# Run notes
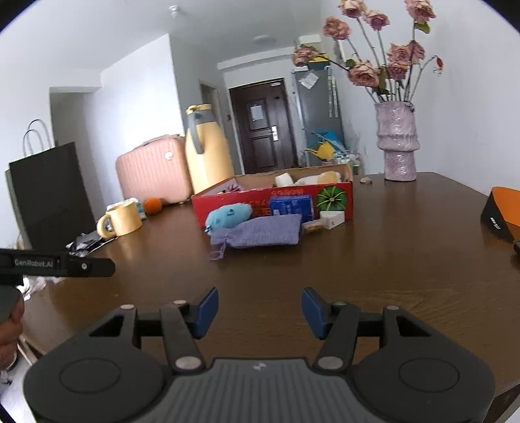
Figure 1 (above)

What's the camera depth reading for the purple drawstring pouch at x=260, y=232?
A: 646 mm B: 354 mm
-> B: 354 mm
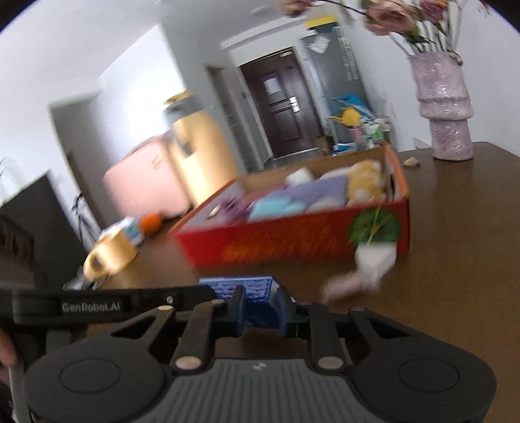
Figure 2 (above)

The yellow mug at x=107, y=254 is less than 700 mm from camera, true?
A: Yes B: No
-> A: Yes
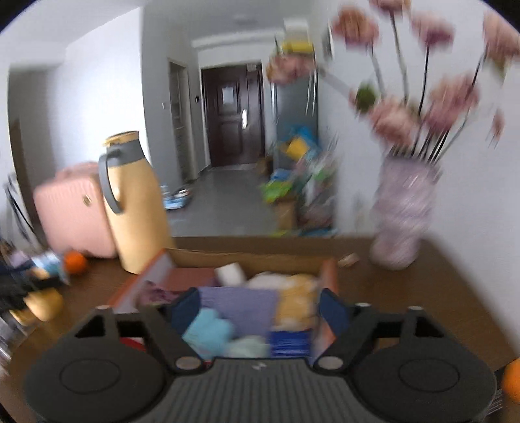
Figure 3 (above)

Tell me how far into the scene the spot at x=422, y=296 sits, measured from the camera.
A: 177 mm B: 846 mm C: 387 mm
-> C: 387 mm
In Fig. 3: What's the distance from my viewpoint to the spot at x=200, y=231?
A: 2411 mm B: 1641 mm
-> A: 2411 mm
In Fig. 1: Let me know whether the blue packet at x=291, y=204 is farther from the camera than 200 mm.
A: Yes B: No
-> A: Yes
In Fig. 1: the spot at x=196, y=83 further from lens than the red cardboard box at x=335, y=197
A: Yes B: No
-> A: Yes
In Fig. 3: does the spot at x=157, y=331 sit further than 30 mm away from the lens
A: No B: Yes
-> B: Yes
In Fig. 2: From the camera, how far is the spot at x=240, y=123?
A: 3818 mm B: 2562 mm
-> A: 3818 mm
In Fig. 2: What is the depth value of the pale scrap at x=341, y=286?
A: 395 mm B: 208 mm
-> B: 208 mm
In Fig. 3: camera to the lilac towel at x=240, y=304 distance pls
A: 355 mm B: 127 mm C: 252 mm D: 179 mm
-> A: 355 mm
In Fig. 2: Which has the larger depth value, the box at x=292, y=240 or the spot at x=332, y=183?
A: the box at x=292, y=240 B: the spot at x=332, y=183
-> B: the spot at x=332, y=183
